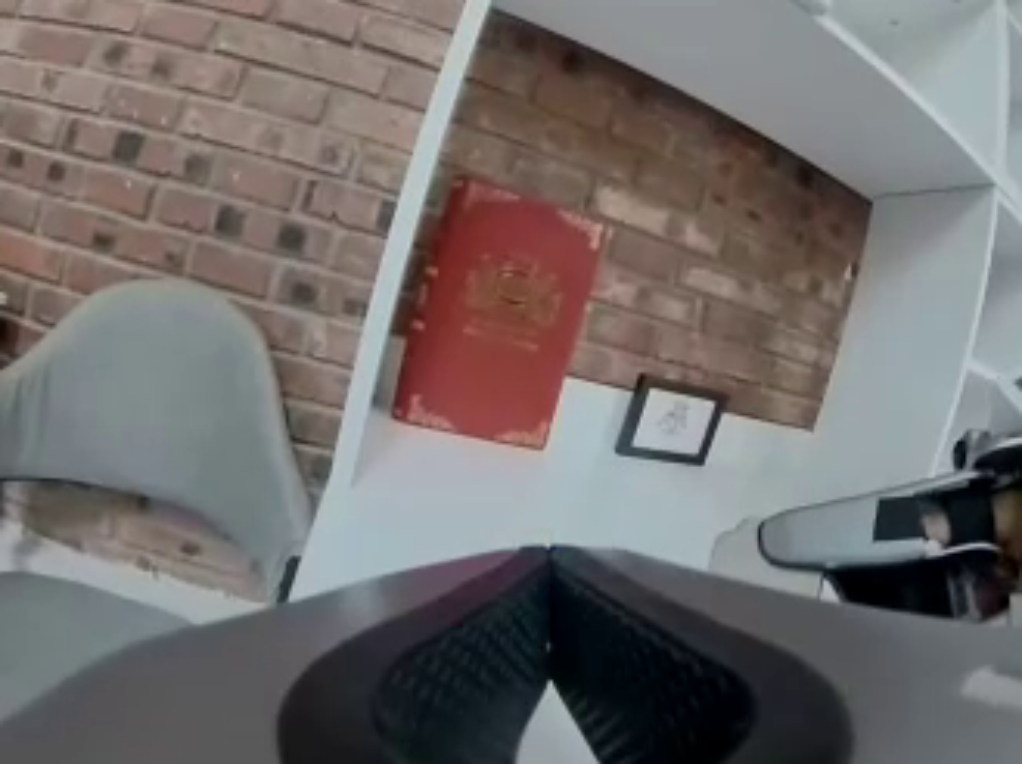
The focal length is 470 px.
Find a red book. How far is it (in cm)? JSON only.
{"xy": [504, 299], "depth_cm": 50.4}
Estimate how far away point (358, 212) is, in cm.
57.1
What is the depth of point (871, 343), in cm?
68.0
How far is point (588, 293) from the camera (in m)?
0.53
